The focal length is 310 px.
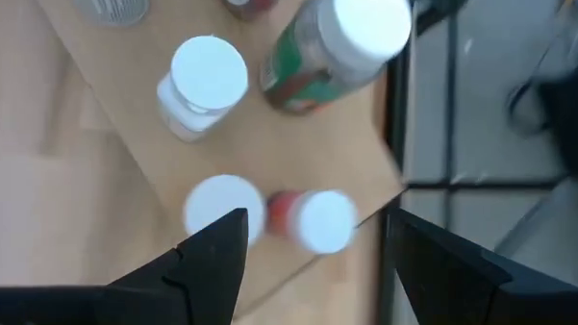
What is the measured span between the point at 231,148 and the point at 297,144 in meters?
0.057

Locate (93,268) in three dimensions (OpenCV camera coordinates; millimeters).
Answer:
(-153, 84, 245)

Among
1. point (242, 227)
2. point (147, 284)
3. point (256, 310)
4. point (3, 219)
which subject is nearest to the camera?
point (147, 284)

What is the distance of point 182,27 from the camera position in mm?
241

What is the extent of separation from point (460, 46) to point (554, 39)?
2.774 feet

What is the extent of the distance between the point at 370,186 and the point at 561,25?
257.5 centimetres

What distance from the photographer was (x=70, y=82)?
9.86 inches

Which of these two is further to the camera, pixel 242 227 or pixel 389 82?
pixel 389 82

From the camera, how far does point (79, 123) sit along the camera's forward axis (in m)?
0.250

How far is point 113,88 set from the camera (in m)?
0.221

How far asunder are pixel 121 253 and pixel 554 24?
2.691 metres

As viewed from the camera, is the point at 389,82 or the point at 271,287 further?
the point at 389,82

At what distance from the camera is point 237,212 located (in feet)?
0.328

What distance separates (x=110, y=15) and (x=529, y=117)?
217.4 centimetres

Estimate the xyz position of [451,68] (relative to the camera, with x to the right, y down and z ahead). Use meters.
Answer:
(0.846, -0.487, 1.617)

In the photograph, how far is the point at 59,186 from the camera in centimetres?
24.1

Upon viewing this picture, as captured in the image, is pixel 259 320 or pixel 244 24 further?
pixel 259 320

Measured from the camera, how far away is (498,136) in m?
1.697

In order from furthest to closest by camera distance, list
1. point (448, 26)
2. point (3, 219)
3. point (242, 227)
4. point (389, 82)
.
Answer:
point (448, 26)
point (389, 82)
point (3, 219)
point (242, 227)

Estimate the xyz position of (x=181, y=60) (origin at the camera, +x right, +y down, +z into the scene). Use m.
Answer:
(-0.055, -0.052, 0.159)

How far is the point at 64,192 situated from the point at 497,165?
1939 mm

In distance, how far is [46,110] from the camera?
24.3 cm

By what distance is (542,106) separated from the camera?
178.2cm
